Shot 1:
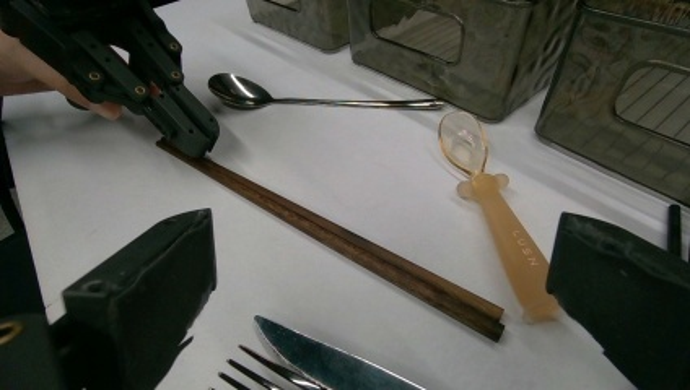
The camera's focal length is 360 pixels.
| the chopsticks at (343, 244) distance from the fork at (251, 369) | 69 mm |
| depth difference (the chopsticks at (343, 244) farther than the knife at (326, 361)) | 41 mm |
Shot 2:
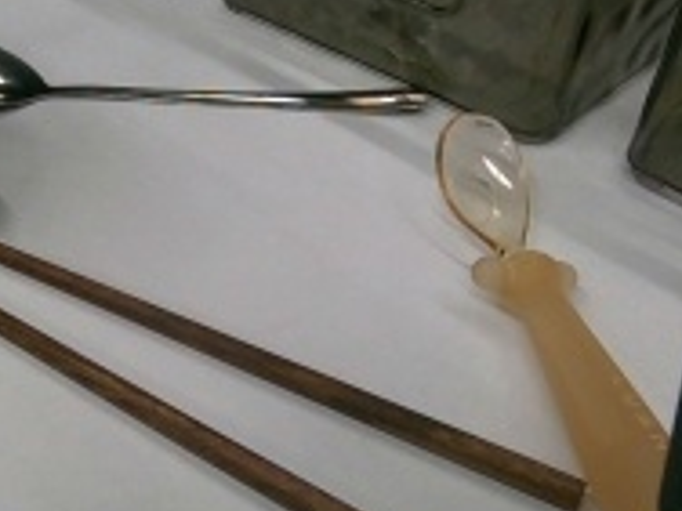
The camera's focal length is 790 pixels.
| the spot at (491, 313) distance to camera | 202 mm |
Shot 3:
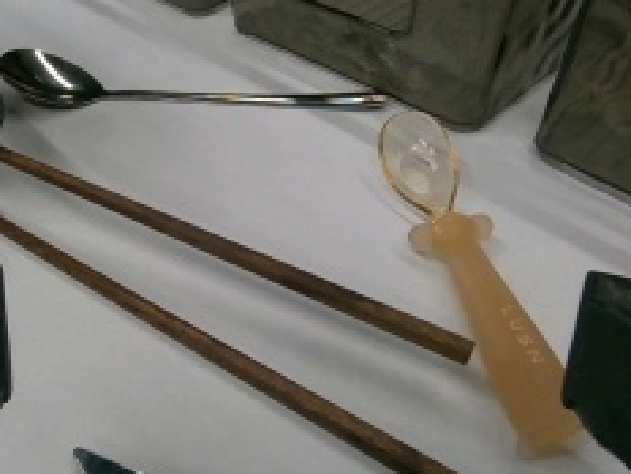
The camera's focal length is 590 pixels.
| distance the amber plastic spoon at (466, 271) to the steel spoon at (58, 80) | 205 mm |
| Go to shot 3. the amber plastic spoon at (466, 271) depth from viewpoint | 188 mm |
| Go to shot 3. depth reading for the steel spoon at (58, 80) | 269 mm |
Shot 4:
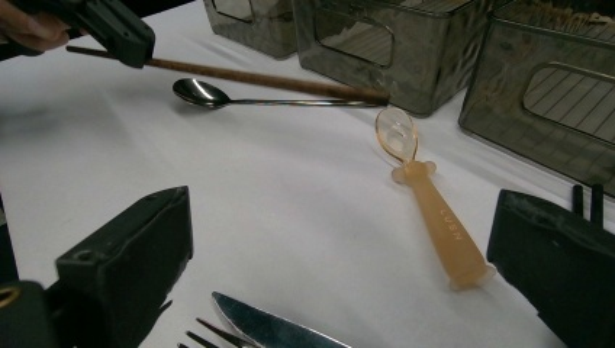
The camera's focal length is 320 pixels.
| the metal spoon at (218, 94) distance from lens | 287 mm |
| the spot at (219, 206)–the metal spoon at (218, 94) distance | 129 mm |
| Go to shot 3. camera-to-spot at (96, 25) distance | 330 mm |
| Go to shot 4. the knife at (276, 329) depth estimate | 139 mm |
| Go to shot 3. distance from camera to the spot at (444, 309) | 190 mm |
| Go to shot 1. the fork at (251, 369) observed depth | 144 mm |
